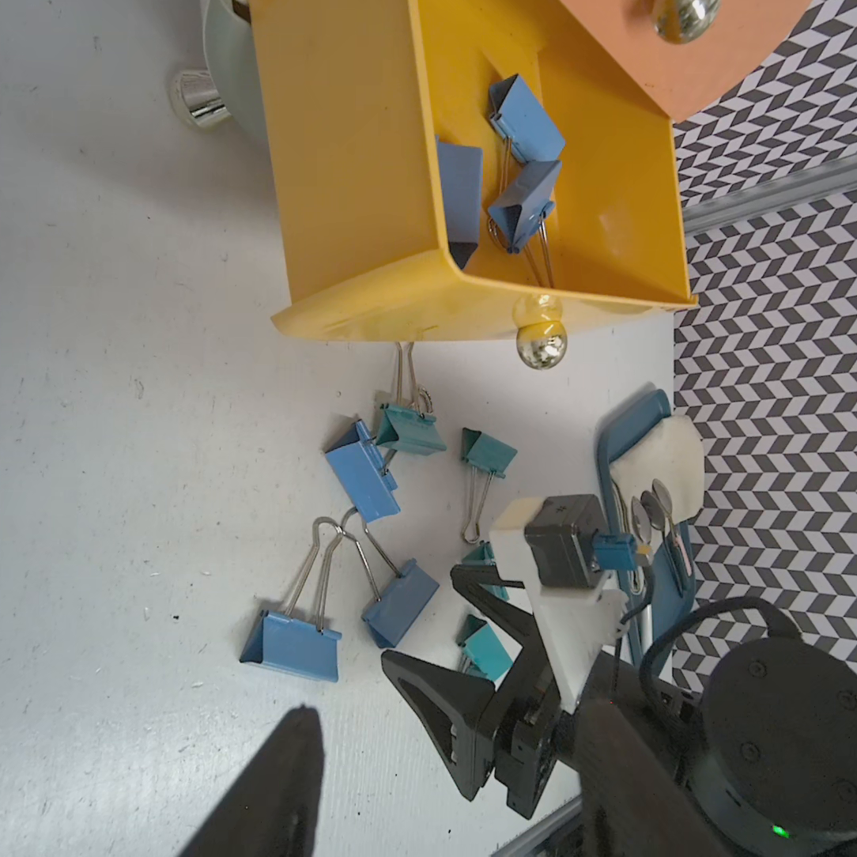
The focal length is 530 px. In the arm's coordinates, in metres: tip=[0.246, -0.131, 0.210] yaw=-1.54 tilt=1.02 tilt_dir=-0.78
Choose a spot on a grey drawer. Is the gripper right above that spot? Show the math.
Grey drawer: pixel (227, 65)
Spot straight below the gripper: (69, 597)
Gap right in the image ≈ 0.012 m
Gap up in the image ≈ 0.191 m
Image right, in the arm's axes = (cos(yaw), sin(yaw)) = (cos(-1.54), sin(-1.54)) = (0.031, -1.000)
Image up, in the arm's axes = (-sin(yaw), cos(yaw)) = (1.000, 0.031)
Move = gap right × image right + gap up × image up = 0.012 × (0.031, -1.000) + 0.191 × (1.000, 0.031) = (0.191, -0.006) m
Goal = tip + move = (0.246, -0.131) + (0.191, -0.006) = (0.437, -0.137) m
Distance to move = √(0.191² + (-0.006)²) = 0.191 m
Lined up (within 0.02 m)? 0.191 ≥ 0.02, so no
